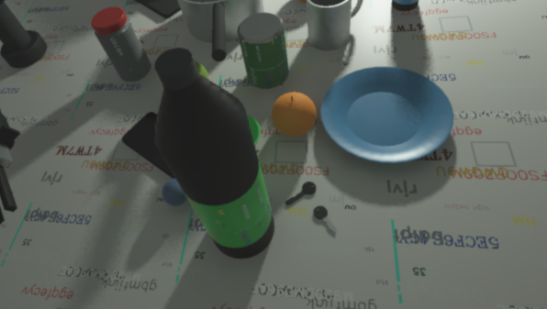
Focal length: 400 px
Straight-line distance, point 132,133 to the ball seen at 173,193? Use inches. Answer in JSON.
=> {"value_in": 6.7}
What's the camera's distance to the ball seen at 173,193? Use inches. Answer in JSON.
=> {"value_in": 21.6}
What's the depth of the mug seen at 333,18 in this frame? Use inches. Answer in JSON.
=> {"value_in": 26.1}
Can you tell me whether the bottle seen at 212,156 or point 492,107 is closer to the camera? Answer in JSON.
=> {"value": "bottle seen at 212,156"}
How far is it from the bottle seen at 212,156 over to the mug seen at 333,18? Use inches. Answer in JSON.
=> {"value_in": 16.9}
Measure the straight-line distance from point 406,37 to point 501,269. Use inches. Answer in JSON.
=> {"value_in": 16.1}
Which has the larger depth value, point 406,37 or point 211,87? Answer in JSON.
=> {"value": "point 406,37"}
